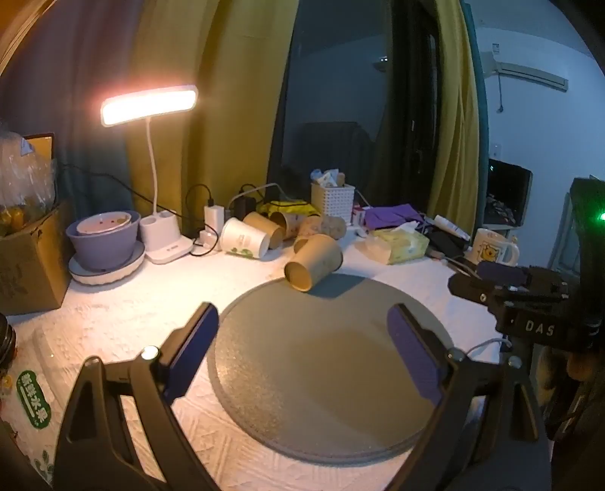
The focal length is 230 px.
### how far is it the cup near (x=313, y=263) to the surface at (x=298, y=382)
Reply in plain English.
The segment joining the cup near (x=313, y=263) and the surface at (x=298, y=382) has a length of 17.5 centimetres.

### how far is it the surface at (x=142, y=284) to the grey round mat near (x=321, y=363)
Reply in plain English.
The segment joining the surface at (x=142, y=284) and the grey round mat near (x=321, y=363) has a length of 30.5 centimetres.

### how far is it the surface at (x=158, y=240) to the surface at (x=244, y=57)
Reply in plain English.
The segment joining the surface at (x=158, y=240) and the surface at (x=244, y=57) has a length of 43.7 centimetres.

### how far is it the surface at (x=230, y=297) to the surface at (x=332, y=104)
Reply in plain English.
The segment joining the surface at (x=230, y=297) and the surface at (x=332, y=104) has a length of 72.7 centimetres.

### Which is at a greater distance from the camera, the grey round mat near (x=321, y=363) or the cup near (x=313, y=263)? Reply in plain English.
Out of the grey round mat near (x=321, y=363) and the cup near (x=313, y=263), the one further from the camera is the cup.

### What's the camera's distance to the surface at (x=158, y=240)? Reply in plain English.
From the viewpoint of this photo, the surface at (x=158, y=240) is 40.7 centimetres away.

### Which of the surface at (x=142, y=284) and the surface at (x=332, y=104) is at the greater distance from the camera? Reply in plain English.
For the surface at (x=142, y=284) versus the surface at (x=332, y=104), the deeper object is the surface at (x=332, y=104).

### Okay, the surface at (x=298, y=382) versus the surface at (x=186, y=317): which one's closer to the camera? Reply in plain English.
Weighing the surface at (x=298, y=382) against the surface at (x=186, y=317) for camera distance, the nearer is the surface at (x=298, y=382).

